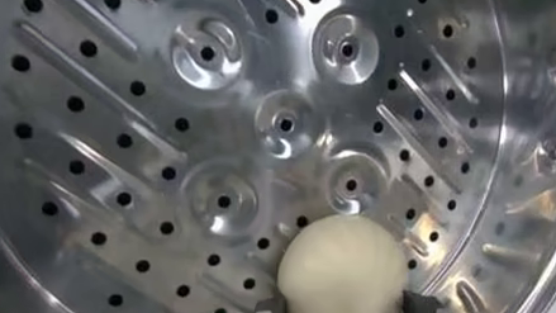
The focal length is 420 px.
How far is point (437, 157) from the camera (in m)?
0.256
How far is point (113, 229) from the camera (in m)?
0.204
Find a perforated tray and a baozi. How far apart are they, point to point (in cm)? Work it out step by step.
Perforated tray: pixel (236, 134), depth ≈ 21.1 cm
Baozi: pixel (342, 276), depth ≈ 22.9 cm
Difference across the image ≈ 9.2 cm
Depth difference = 22.9 - 21.1 = 1.8 cm
Straight-line distance = sqrt(difference across the image^2 + depth difference^2) = sqrt(9.2^2 + 1.8^2) = 9.4 cm
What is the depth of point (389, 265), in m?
0.234
